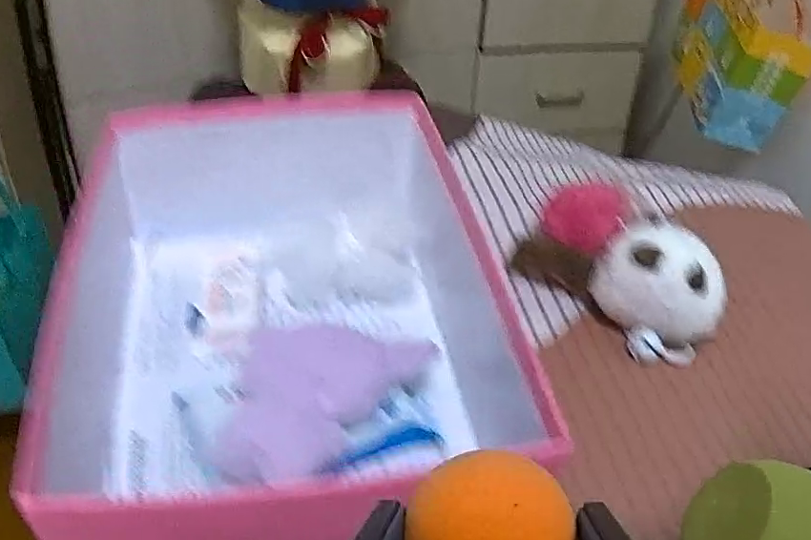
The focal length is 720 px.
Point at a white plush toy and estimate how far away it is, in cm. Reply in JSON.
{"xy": [644, 269], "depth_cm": 43.2}
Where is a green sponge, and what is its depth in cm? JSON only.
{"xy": [776, 519], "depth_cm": 16.8}
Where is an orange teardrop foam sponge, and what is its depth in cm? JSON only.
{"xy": [489, 523], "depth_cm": 13.5}
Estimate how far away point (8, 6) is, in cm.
95.1
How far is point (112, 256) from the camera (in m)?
0.39
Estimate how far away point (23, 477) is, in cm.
21.4
